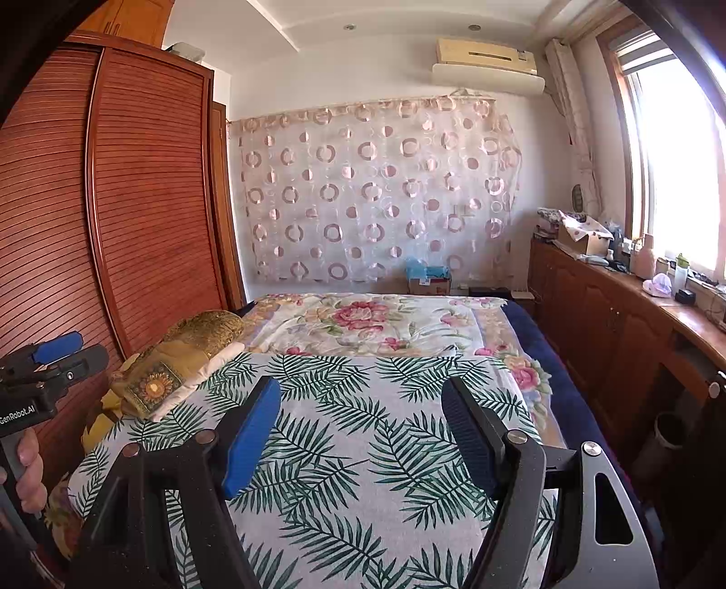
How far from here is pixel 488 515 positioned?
0.20 meters

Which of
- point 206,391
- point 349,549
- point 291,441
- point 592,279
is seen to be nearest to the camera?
point 349,549

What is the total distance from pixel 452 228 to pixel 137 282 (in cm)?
200.1

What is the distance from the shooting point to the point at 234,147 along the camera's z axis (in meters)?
1.93

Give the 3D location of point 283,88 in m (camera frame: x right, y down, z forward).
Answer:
(-0.636, -1.831, 1.725)

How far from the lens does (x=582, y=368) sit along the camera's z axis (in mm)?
1188

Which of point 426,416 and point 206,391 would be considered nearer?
point 426,416

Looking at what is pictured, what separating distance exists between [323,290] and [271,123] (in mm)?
1510

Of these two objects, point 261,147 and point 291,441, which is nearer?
point 291,441

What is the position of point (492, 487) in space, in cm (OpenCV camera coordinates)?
(3.7, 5.0, 6.0)

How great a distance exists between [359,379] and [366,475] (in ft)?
0.59

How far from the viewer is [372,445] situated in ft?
1.00

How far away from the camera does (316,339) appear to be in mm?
1110

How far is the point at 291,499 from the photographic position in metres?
0.23

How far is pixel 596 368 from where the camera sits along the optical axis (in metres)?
1.05

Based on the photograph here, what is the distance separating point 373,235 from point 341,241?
0.820ft

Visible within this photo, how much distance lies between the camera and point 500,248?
6.502 feet
